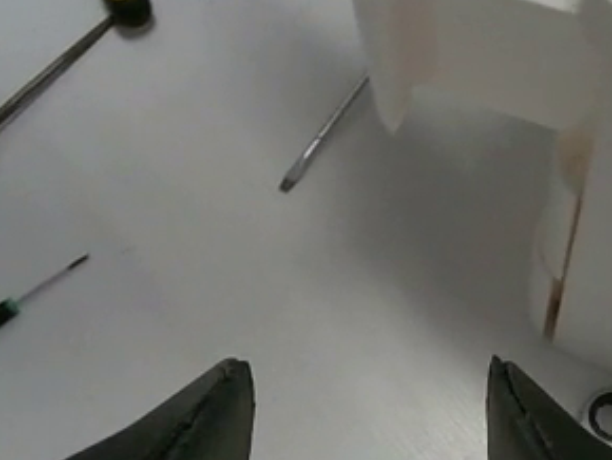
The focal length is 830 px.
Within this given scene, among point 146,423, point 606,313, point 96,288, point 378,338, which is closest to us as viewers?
point 146,423

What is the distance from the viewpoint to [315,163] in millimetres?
508

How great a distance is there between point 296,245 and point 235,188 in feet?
0.19

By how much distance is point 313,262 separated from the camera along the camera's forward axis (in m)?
0.48

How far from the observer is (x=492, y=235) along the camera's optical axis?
0.46 metres

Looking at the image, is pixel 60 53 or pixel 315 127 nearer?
pixel 315 127

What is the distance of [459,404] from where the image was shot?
0.42m

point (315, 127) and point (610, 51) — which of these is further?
point (315, 127)

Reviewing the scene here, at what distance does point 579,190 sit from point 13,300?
343 millimetres

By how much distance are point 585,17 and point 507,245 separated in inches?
9.50

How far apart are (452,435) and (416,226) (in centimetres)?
12.4

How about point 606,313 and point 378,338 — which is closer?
point 606,313

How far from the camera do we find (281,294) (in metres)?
0.47

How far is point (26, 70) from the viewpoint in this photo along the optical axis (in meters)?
0.59

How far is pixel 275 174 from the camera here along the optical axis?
51.0 centimetres

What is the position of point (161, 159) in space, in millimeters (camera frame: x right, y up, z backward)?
(-88, 43, -532)

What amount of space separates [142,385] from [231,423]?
1.110ft

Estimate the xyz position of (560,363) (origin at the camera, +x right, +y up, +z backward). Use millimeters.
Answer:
(133, -70, -419)

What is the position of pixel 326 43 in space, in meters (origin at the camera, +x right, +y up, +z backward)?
(0.014, 0.121, -0.551)

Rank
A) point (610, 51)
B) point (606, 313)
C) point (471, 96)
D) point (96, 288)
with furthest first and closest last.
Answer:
point (96, 288)
point (606, 313)
point (471, 96)
point (610, 51)

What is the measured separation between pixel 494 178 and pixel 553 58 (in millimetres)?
219

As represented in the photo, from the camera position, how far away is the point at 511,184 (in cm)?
47.4

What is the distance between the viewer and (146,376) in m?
0.46
